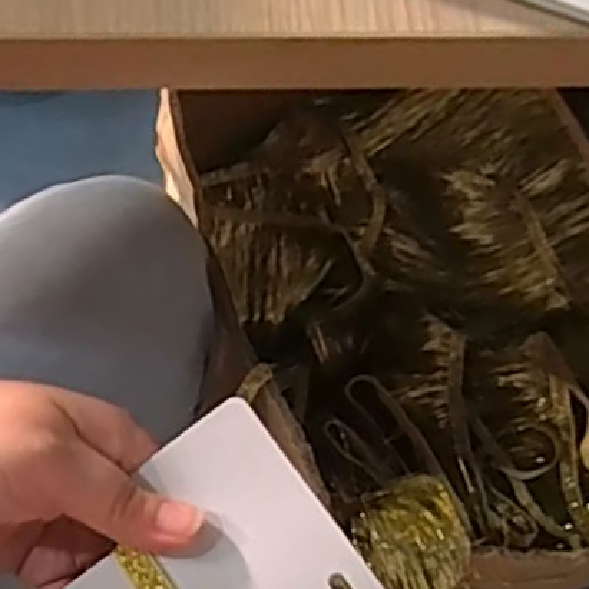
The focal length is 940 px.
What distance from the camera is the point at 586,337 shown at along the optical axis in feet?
2.38

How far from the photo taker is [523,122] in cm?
78.3

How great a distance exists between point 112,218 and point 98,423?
0.770 ft

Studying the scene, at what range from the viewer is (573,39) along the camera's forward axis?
33.1 cm

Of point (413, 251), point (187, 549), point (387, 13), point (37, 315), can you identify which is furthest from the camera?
point (413, 251)

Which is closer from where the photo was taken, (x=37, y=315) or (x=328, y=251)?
(x=37, y=315)

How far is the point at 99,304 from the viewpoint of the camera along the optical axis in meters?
0.49

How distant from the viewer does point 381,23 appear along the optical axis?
1.079 ft

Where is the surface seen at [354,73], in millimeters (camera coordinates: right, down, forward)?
(20, -74, 337)

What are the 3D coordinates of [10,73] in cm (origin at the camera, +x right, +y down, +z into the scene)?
(-9.6, -7.3, 32.4)

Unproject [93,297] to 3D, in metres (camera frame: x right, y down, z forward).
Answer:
(-0.105, 0.002, 0.490)

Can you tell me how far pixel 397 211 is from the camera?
0.76 metres

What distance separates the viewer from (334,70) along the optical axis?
0.34 meters

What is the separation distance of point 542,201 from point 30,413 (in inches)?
22.12

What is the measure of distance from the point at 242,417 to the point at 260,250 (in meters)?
0.47

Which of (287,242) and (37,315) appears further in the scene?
(287,242)

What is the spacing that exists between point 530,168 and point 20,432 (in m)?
0.58

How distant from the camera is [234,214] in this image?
76.6cm

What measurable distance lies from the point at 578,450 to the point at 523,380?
6.1 cm

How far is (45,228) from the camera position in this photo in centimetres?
50.3

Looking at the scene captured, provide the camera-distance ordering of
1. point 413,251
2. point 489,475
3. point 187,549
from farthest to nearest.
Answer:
point 413,251, point 489,475, point 187,549

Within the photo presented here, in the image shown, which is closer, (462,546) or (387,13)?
(387,13)

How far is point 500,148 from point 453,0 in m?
0.47
